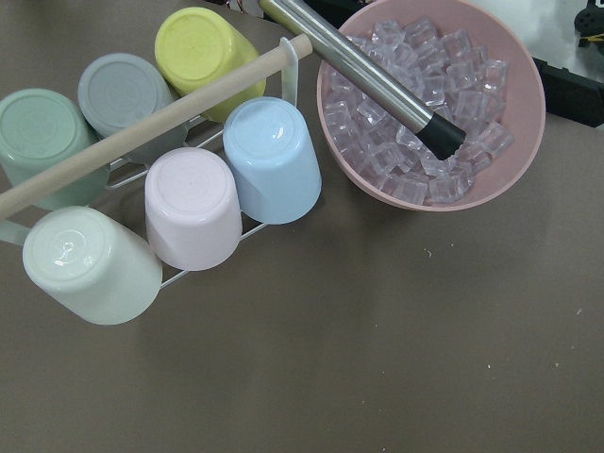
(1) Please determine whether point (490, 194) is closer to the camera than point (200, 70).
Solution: Nope
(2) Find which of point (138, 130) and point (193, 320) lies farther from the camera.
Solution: point (193, 320)
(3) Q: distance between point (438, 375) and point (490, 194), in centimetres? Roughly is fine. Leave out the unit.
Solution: 18
